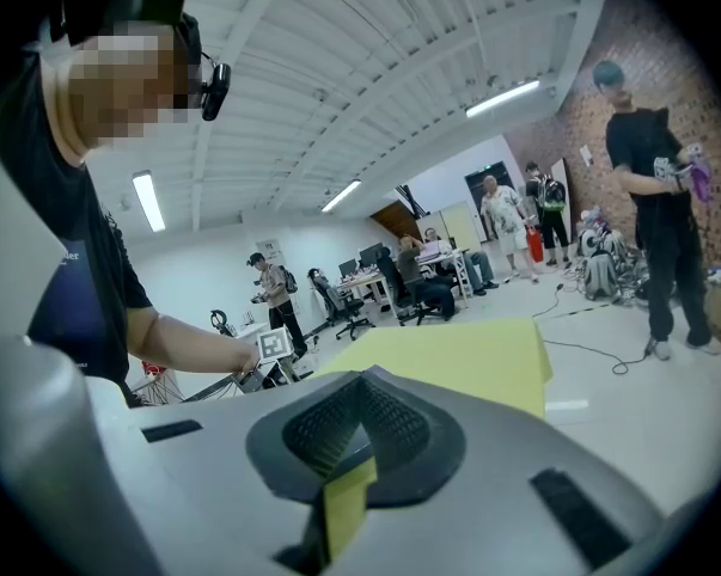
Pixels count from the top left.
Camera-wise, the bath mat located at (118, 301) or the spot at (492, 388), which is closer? I'd need a view that shows the bath mat, and this one doesn't.
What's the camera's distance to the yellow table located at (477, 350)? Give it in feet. 1.2 ft
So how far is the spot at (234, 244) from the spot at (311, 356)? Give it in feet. 8.4 ft
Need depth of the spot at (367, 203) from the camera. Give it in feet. 15.0 ft
